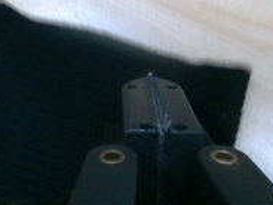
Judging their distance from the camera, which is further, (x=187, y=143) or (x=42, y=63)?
(x=42, y=63)

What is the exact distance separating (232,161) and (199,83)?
0.125 ft

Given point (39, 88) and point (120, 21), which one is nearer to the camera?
point (39, 88)

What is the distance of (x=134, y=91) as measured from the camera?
0.10 metres

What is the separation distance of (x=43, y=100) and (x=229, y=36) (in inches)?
3.17

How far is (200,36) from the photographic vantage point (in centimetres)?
13.4

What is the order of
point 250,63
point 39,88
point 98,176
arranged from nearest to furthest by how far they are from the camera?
point 98,176, point 39,88, point 250,63

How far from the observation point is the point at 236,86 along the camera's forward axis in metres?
0.12

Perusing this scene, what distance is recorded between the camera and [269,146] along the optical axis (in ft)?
0.39

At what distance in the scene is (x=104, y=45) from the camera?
0.395 feet

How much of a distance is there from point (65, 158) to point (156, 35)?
0.218 ft

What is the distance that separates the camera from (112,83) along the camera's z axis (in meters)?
0.10

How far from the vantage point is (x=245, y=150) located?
0.12 m

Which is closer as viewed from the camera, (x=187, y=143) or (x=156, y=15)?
(x=187, y=143)

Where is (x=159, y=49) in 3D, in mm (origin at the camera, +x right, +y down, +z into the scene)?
(9, -22, 131)

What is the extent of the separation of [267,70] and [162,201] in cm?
7.6

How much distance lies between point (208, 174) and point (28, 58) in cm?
7.2

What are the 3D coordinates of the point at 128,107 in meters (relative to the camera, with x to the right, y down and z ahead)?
(-0.002, 0.001, 0.089)

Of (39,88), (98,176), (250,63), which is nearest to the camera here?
(98,176)

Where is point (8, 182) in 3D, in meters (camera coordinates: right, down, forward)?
(-0.037, 0.023, 0.090)

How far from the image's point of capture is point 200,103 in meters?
0.10

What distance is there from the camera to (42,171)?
0.09 metres
